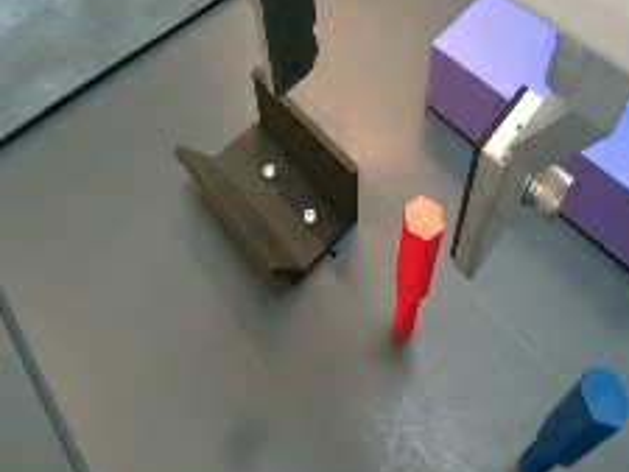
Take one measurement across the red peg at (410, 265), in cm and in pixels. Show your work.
Real span ≈ 1.9 cm
Opposite edges: (398, 264), (432, 269)
Span in pixels = sqrt((432 - 398)^2 + (269 - 264)^2) = 34 px
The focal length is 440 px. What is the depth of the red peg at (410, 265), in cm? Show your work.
Depth = focal length * real span / span in pixels = 440 * 1.9 / 34 = 24.6 cm
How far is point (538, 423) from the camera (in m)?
0.289
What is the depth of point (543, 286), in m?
0.333
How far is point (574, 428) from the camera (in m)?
0.204
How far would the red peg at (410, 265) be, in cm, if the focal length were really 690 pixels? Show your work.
Depth = focal length * real span / span in pixels = 690 * 1.9 / 34 = 38.6 cm
